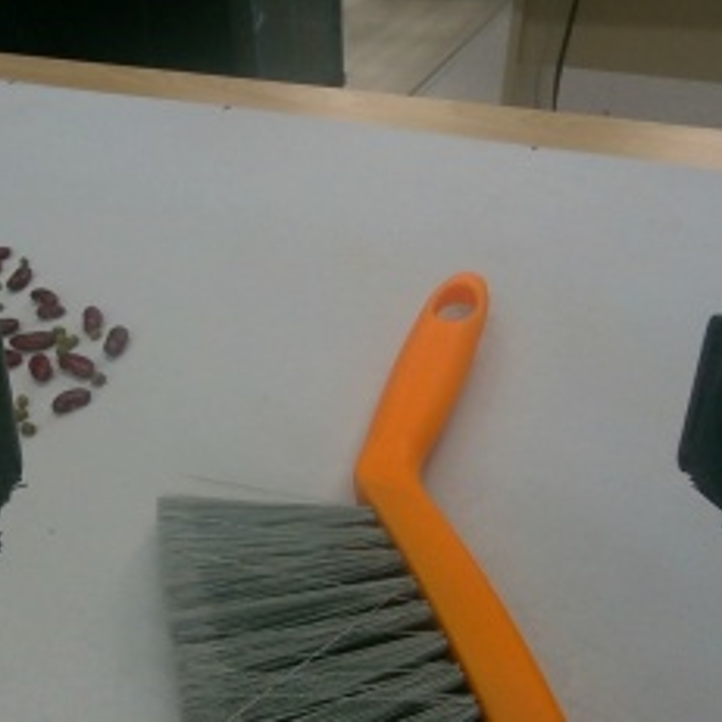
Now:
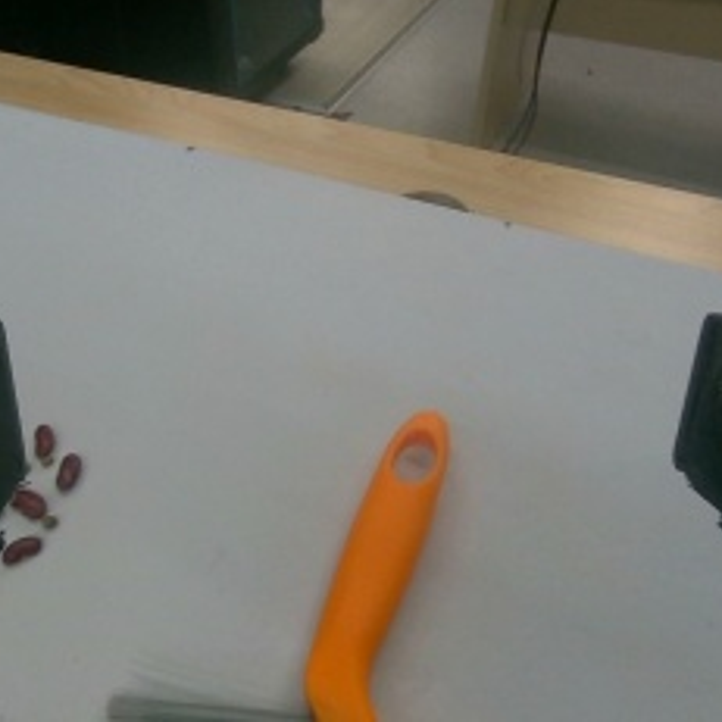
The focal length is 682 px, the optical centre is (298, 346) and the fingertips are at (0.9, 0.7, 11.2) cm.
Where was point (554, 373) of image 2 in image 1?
[589, 250]
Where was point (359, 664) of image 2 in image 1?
[412, 458]
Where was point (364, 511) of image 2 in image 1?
[407, 344]
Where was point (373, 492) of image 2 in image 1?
[416, 332]
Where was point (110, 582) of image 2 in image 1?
[158, 425]
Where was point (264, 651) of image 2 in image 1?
[311, 472]
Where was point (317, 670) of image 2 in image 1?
[369, 462]
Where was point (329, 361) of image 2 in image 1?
[366, 247]
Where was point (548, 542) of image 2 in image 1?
[594, 374]
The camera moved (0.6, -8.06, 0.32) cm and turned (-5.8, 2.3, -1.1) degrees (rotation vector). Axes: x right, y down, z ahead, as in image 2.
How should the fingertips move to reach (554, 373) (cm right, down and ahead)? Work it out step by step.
In image 1: (589, 250)
Lens distortion: small
Corrected for the turn = (589, 250) rotated by (5.8, -2.3, 1.1) degrees = (565, 186)
Shift in y = 186 − 373 = -187 px
Pixels from centre = 186 − 346 = -160 px
Depth = (focal length × move down − pixels from centre × move ahead) / shift = (682 × (-8.06) − (-160) × 0.32) / (-187) = (-5496.92 − (-51.2)) / (-187) = -5445.72 / (-187) = 29.1 cm
Right of the camera = (x − centre x) × depth / focal length = (554 − 298) × 29.1 / 682 = 10.9 cm
Down from the camera = (y − centre y) × depth / focal length = (373 − 346) × 29.1 / 682 = 1.2 cm
From the fingertips = (right, down, depth) − fingertips = (10.9, 1.2, 29.1) − (0.9, 0.7, 11.2) = (10.0, 0.5, 17.9) cm
If I closed now, would that point be between the fingertips? no
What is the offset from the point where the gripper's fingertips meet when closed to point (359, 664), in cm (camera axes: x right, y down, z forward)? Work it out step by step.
In image 1: (412, 458)
Lens distortion: small
Corrected for the turn = (412, 458) rotated by (5.8, -2.3, 1.1) degrees = (381, 389)
Shift in y = 389 − 664 = -275 px
Pixels from centre = 389 − 346 = 43 px
Depth = (focal length × move down − pixels from centre × move ahead) / shift = (682 × (-8.06) − 43 × 0.32) / (-275) = (-5496.92 − 13.76) / (-275) = -5510.68 / (-275) = 20.0 cm
Right of the camera = (x − centre x) × depth / focal length = (359 − 298) × 20.0 / 682 = 1.8 cm
Down from the camera = (y − centre y) × depth / focal length = (664 − 346) × 20.0 / 682 = 9.3 cm
From the fingertips = (right, down, depth) − fingertips = (1.8, 9.3, 20.0) − (0.9, 0.7, 11.2) = (0.9, 8.6, 8.8) cm
If I closed now, would that point be between the fingertips? no
